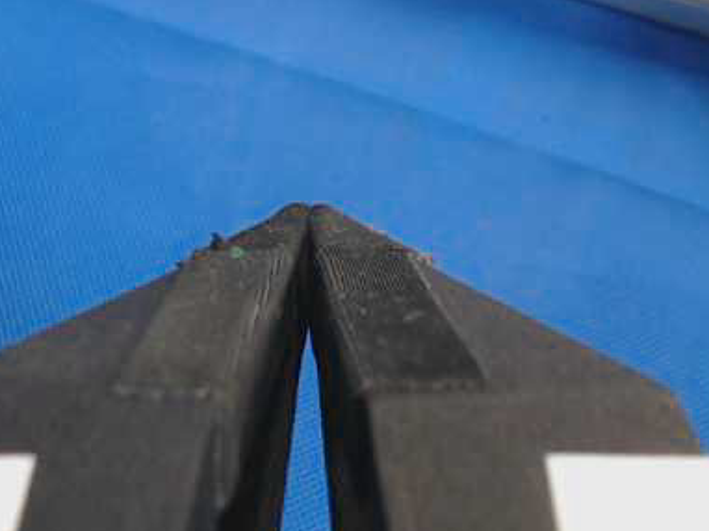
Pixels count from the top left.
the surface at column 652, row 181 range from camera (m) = 0.290
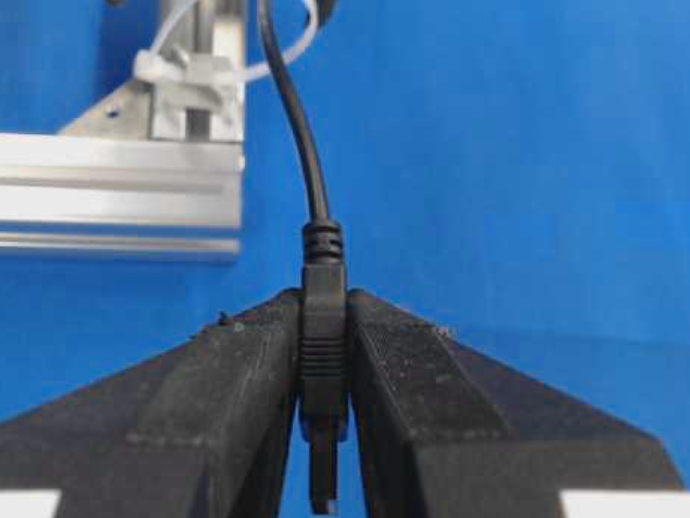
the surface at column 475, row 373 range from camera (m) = 0.101
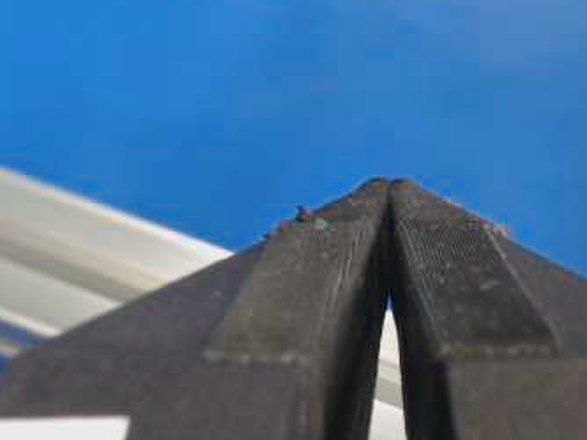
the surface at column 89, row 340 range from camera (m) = 0.083
